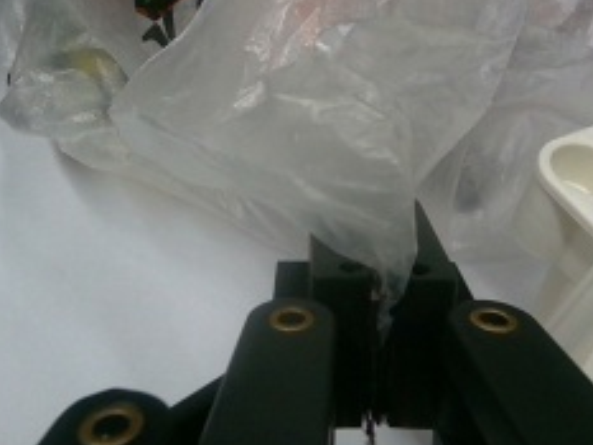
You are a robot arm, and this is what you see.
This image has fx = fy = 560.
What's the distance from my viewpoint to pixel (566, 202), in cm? Roughly 11.4 cm from the viewpoint.
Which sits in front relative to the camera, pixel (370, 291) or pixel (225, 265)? Pixel (370, 291) is closer to the camera.
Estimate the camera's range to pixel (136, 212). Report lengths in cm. Maybe 21.8 cm.
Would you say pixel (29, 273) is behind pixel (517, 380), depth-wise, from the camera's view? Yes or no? Yes.
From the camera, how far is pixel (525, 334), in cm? That's 7.0 cm.
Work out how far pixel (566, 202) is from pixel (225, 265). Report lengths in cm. Looks like 12.3 cm.
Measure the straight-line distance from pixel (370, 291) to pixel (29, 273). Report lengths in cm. ~16.0 cm
